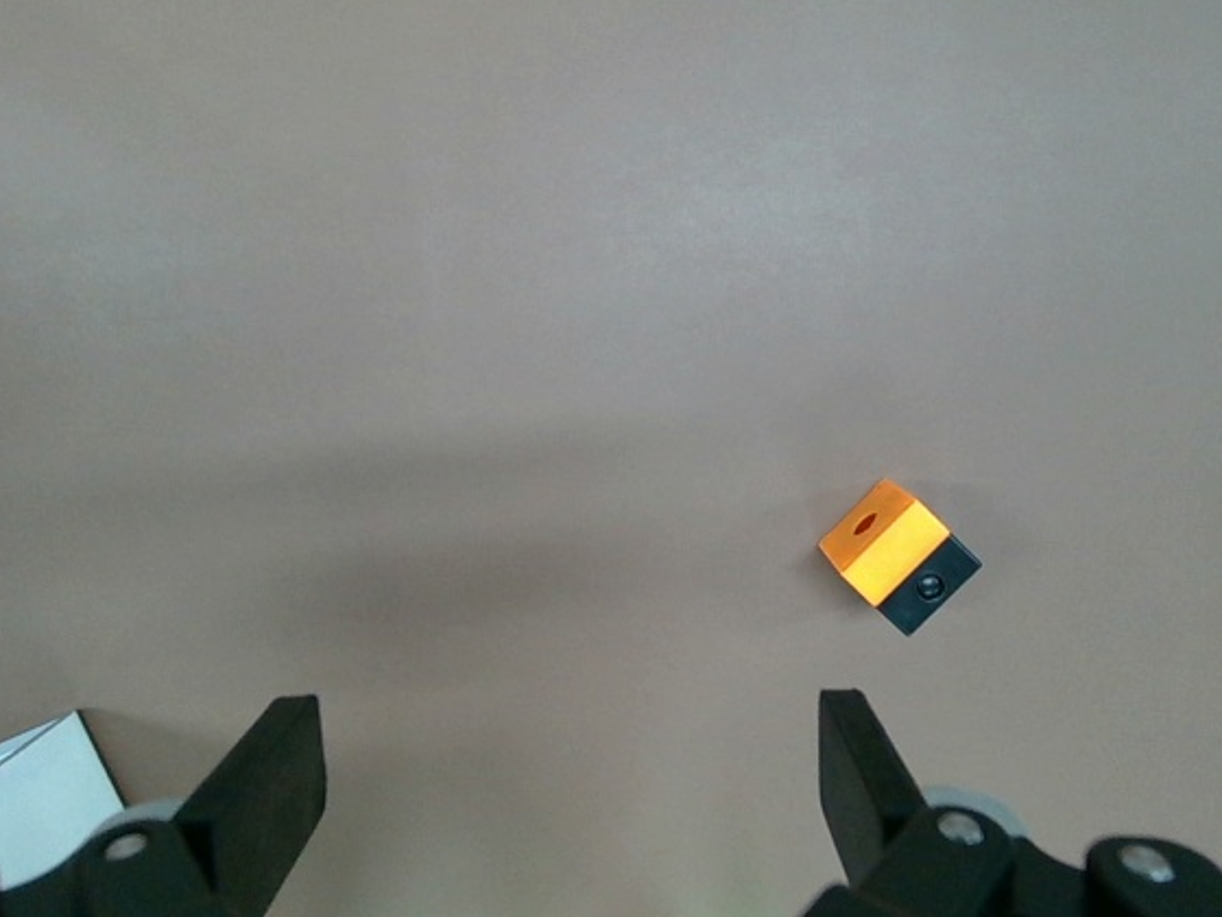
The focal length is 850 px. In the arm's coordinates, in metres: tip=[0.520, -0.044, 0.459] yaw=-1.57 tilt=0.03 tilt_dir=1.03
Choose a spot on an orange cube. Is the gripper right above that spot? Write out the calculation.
Orange cube: at (900, 555)
Where the gripper would land: (624, 415)
Gap right in the picture ~ 0.183 m
Gap up in the picture ~ -0.086 m
Picture right, in the arm's axes = (cos(yaw), sin(yaw)) = (cos(-1.57), sin(-1.57)) = (0.001, -1.000)
Picture up, in the arm's axes = (-sin(yaw), cos(yaw)) = (1.000, 0.001)
Move = gap right * picture right + gap up * picture up = 0.183 * (0.001, -1.000) + (-0.086) * (1.000, 0.001) = (-0.086, -0.183) m
New position = tip + move = (0.520, -0.044) + (-0.086, -0.183) = (0.434, -0.227) m
Length of the move = sqrt((-0.086)**2 + (-0.183)**2) = 0.202 m
Lined up (within 0.02 m)? 0.202 >= 0.02, so no
